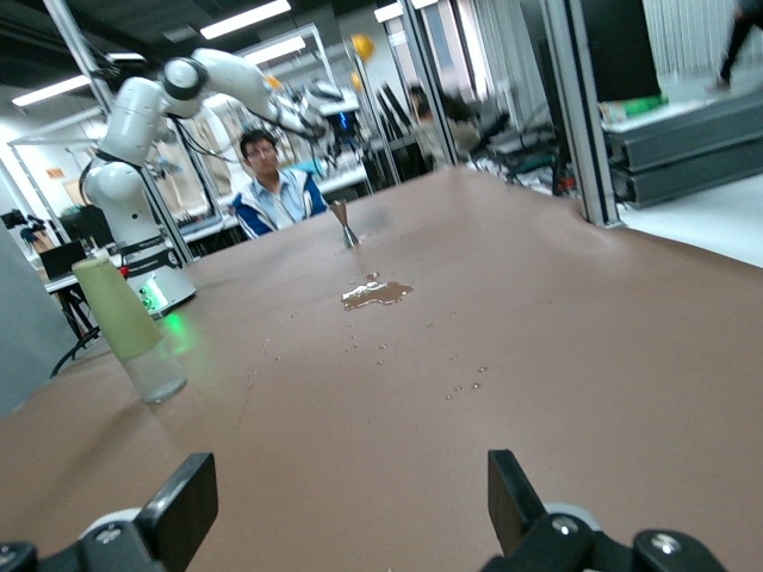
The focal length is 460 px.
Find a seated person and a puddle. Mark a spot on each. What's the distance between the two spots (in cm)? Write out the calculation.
Seated person: pixel (274, 185), depth ≈ 246.1 cm
Puddle: pixel (376, 292), depth ≈ 84.1 cm
Offset in the image plane ≈ 79.6 cm
Depth offset = 246.1 - 84.1 = 162.0 cm
Straight-line distance = sqrt(offset in the image plane^2 + depth offset^2) = sqrt(79.6^2 + 162.0^2) = 180.5 cm
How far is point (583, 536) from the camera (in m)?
0.100
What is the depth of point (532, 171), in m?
1.344
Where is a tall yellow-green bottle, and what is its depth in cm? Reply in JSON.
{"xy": [131, 328], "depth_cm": 67.9}
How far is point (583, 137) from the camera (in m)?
0.705
